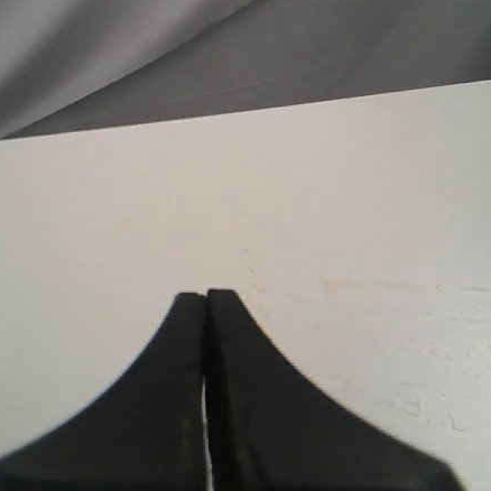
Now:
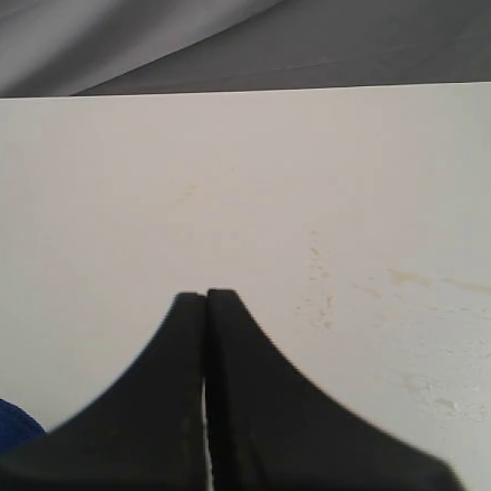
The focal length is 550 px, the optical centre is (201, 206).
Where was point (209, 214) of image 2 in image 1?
[145, 244]
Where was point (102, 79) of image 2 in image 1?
[31, 120]
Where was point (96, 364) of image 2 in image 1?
[39, 411]
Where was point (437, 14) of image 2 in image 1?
[350, 32]
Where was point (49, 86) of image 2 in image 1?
out of view
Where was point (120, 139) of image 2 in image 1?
[51, 178]
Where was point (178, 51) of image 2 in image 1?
[107, 85]
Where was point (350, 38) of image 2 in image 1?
[272, 61]
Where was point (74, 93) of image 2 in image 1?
[3, 137]
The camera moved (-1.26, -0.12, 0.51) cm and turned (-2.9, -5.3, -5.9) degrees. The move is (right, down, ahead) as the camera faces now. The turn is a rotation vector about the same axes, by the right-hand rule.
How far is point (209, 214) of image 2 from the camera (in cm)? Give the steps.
In image 1: (145, 244)
Lens distortion: small
With the camera's turn undone = (145, 244) rotated by (2.9, 5.3, 5.9) degrees = (194, 213)
Shift in x = 194 − 209 = -15 px
Pixels from centre = 194 − 201 = -7 px
Depth = (focal length × move right − pixels from centre × move ahead) ÷ shift = (550 × (-1.26) − (-7) × 0.51) ÷ (-15) = (-693 − (-3.57)) ÷ (-15) = -689.43 ÷ (-15) = 46.0 cm
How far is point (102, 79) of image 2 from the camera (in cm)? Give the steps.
In image 1: (31, 120)
Lens distortion: small
With the camera's turn undone = (31, 120) rotated by (2.9, 5.3, 5.9) degrees = (95, 79)
Shift in x = 95 − 102 = -7 px, too small to triangulate
Depth by eye ≈ 118.6 cm
